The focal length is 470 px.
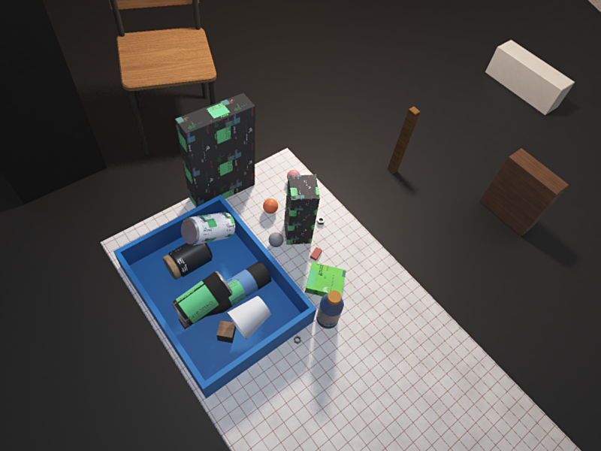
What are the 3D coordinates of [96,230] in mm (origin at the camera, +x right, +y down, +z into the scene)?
(-977, 23, 2252)

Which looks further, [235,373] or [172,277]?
[172,277]

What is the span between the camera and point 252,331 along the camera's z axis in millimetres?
1027

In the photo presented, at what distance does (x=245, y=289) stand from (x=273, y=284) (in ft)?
0.311

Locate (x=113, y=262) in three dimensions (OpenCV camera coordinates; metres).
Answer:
(-0.469, 0.093, 1.180)

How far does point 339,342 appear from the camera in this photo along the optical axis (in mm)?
1113

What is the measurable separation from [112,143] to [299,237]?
5.740 ft

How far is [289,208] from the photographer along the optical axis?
1.137 m

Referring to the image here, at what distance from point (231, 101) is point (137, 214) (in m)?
1.388

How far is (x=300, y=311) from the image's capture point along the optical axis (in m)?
1.137

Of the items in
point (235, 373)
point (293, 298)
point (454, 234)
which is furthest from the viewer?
point (454, 234)

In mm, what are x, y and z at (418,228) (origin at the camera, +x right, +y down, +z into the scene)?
(608, 17, 2417)

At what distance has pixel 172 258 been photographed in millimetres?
1124

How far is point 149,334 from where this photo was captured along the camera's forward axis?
78.33 inches

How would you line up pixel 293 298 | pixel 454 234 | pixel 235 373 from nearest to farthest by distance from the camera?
pixel 235 373, pixel 293 298, pixel 454 234

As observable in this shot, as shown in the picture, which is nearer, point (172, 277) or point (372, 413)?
point (372, 413)

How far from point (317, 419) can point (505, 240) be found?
1.777 m

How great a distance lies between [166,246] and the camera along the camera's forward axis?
1.216 meters

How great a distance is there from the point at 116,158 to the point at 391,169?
148.7cm

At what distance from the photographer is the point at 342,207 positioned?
1.338 meters

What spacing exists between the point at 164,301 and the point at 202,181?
314 mm

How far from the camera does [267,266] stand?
3.863 feet
